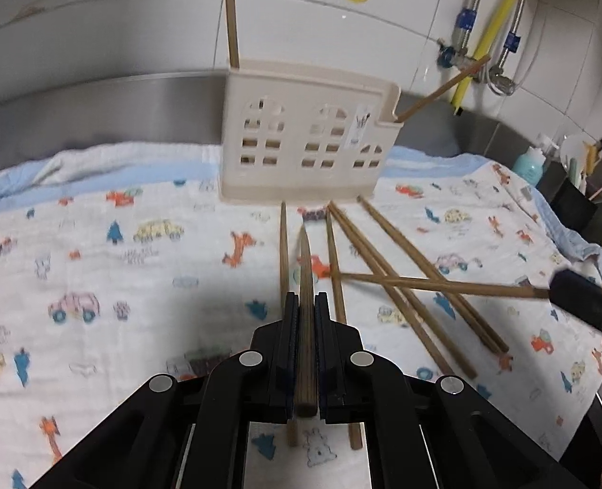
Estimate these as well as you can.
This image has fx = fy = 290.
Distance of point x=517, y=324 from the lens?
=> 254 mm
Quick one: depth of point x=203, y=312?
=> 211 mm
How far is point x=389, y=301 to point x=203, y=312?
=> 160 mm
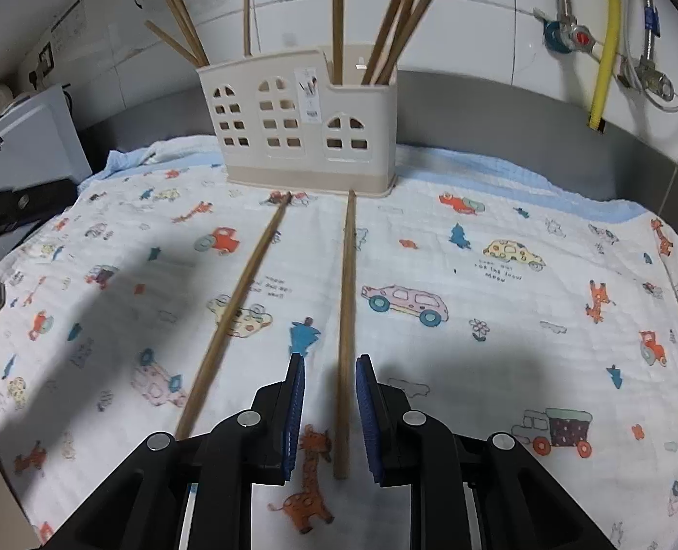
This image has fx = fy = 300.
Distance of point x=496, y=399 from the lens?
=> 132 mm
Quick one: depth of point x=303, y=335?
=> 169 mm
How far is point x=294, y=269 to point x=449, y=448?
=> 163 mm
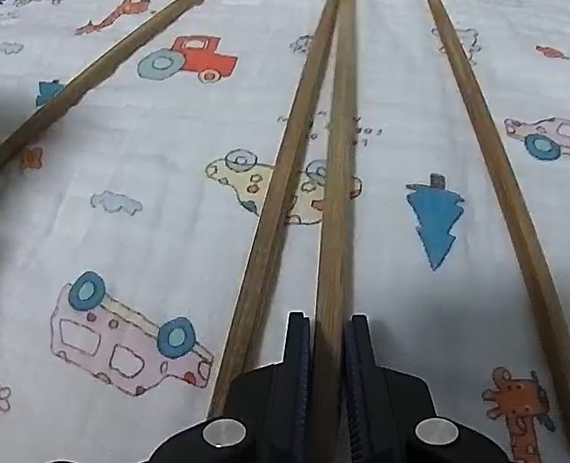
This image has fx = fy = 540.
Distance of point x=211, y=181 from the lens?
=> 173 mm
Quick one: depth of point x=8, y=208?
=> 177 mm
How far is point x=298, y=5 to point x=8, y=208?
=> 160 mm
